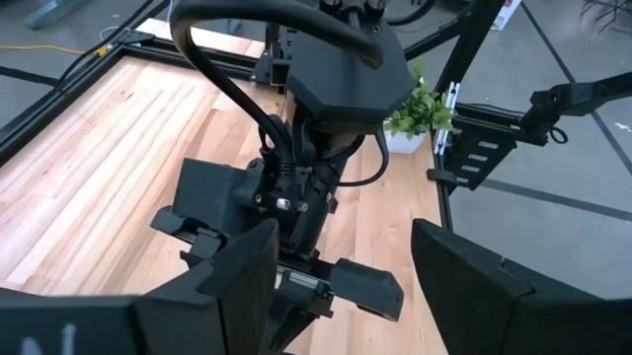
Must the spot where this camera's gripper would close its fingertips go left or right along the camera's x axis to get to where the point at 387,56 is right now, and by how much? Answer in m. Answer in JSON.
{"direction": "right", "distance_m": 0.028}

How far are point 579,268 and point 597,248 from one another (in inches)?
8.97

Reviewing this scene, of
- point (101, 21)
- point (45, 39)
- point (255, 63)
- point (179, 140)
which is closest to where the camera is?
point (179, 140)

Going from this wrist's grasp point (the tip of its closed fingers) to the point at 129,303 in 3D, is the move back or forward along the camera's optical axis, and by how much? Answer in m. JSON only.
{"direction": "back", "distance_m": 0.074}

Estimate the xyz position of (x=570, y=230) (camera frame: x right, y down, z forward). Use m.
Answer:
(1.428, 0.280, 1.794)

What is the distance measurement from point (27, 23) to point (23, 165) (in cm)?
256.8

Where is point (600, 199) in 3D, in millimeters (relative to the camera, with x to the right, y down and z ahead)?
(1786, 119, 2001)

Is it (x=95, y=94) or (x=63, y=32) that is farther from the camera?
(x=63, y=32)

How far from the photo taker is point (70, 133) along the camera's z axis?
0.565 m

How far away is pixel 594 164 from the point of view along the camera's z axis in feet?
7.324

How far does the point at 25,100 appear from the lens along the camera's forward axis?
5.870 feet

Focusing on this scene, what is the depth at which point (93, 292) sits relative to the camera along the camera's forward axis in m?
0.406

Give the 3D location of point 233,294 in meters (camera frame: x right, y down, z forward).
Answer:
(-0.017, 0.023, 0.064)

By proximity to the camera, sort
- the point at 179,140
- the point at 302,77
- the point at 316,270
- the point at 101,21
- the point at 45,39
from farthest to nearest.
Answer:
the point at 101,21 > the point at 45,39 > the point at 179,140 > the point at 316,270 > the point at 302,77

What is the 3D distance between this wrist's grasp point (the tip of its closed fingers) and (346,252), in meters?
0.400

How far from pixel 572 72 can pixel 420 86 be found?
344.5 centimetres

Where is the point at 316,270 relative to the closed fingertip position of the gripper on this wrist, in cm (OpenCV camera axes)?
(-1.1, 3.5, 8.1)

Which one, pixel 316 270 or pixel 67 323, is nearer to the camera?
pixel 67 323

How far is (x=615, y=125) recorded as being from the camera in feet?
8.603

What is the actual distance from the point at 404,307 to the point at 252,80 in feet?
1.822

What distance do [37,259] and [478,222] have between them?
1810 millimetres

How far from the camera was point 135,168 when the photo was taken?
1.770 ft

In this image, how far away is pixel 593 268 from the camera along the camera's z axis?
1648 mm

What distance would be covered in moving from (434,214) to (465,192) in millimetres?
1435

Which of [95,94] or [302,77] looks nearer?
[302,77]

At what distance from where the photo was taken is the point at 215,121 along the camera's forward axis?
0.640m

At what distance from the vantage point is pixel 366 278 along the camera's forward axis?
0.540 feet
